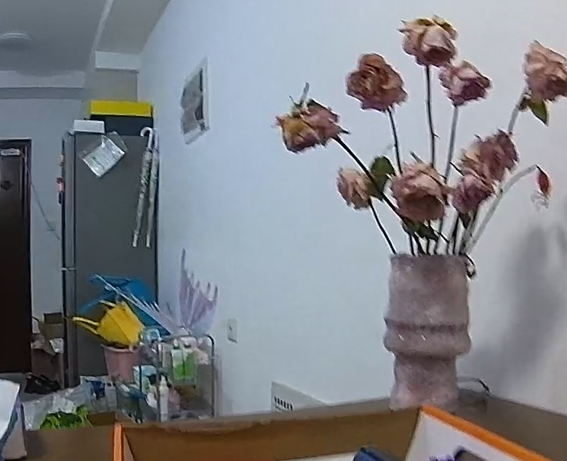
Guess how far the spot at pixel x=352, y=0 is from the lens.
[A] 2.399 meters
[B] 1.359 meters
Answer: B
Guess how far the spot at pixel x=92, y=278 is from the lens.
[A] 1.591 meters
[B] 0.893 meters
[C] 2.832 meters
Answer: C
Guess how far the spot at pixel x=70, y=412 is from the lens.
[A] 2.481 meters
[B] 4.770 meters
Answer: A
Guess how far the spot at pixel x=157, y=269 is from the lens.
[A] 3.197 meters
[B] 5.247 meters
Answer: A
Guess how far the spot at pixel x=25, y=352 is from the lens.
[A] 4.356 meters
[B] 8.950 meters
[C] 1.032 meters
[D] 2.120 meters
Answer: A
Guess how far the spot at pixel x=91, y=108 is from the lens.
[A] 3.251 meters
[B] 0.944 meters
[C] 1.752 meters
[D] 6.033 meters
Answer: A
